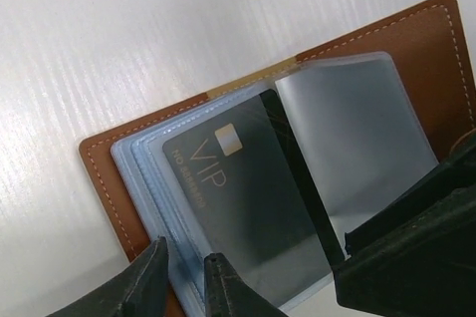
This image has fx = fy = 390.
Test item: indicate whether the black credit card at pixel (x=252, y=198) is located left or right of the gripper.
Right for the black credit card at pixel (x=252, y=198).

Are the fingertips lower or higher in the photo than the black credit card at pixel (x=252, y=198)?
In the photo, the fingertips appear lower than the black credit card at pixel (x=252, y=198).

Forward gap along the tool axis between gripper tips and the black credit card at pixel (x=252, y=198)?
Roughly 2.6 centimetres.

